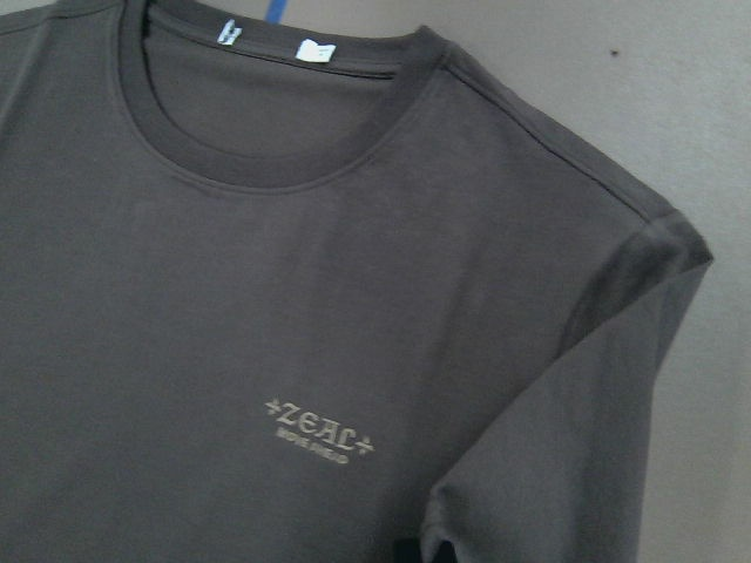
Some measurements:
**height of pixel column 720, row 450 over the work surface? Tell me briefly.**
Its height is 0.0 centimetres.

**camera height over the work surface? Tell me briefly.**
It's 25.7 centimetres up.

